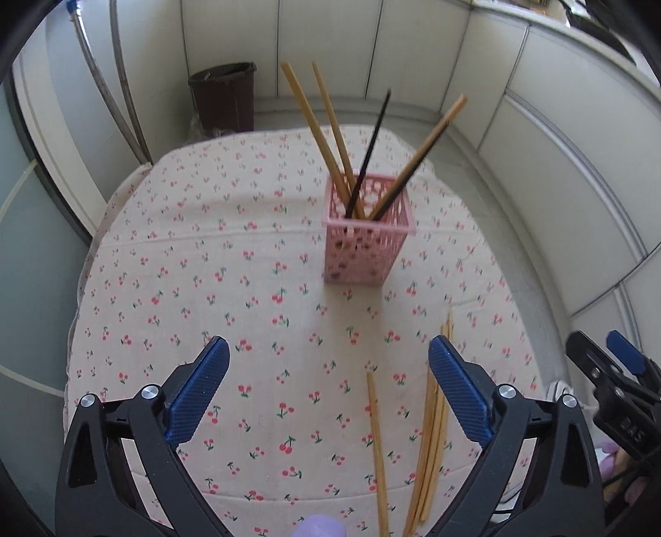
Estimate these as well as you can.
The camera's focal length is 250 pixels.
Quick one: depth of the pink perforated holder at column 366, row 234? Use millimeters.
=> Depth: 207 millimeters.
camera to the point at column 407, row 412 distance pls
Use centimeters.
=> It's roughly 21.5 centimeters from the lens.
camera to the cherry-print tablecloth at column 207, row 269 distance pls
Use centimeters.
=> It's about 27.9 centimeters away.
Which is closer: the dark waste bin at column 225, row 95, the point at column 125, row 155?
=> I'd say the point at column 125, row 155.
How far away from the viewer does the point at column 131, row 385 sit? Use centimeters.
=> Somewhere near 19.3 centimeters.
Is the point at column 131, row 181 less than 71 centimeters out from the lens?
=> yes
